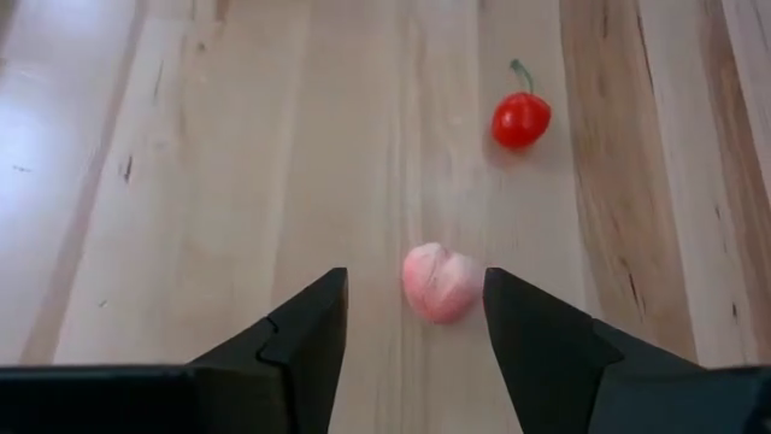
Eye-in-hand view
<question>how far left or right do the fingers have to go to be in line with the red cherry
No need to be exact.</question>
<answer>47 millimeters to the right</answer>
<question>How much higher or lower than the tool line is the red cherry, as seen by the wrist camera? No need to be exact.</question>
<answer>39 millimeters up</answer>
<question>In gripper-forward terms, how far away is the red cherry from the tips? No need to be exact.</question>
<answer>approximately 79 millimeters</answer>
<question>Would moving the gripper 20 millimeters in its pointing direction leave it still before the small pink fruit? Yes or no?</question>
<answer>yes</answer>
